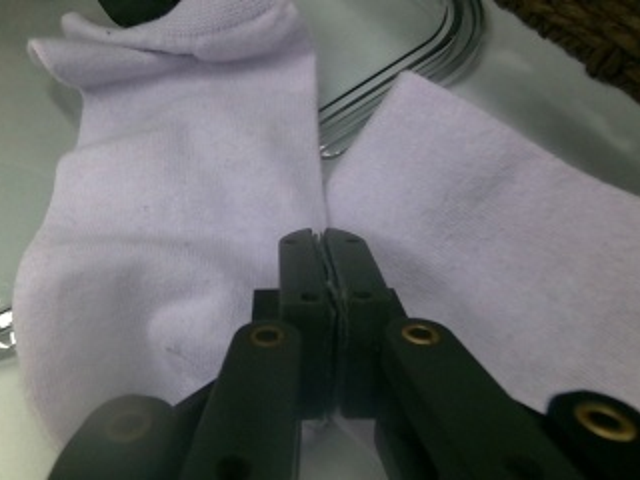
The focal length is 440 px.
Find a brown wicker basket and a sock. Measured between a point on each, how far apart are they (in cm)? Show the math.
Brown wicker basket: at (637, 39), depth ≈ 11.0 cm
Sock: at (189, 185), depth ≈ 11.0 cm
Gap in the image plane ≈ 12.0 cm
Depth gap = 11.0 - 11.0 = 0.0 cm
Distance = sqrt(gap in the image plane^2 + depth gap^2) = sqrt(12.0^2 + 0.0^2) = 12.0 cm
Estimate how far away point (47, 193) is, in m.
0.142
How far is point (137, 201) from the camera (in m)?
0.109
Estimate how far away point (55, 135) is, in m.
0.151
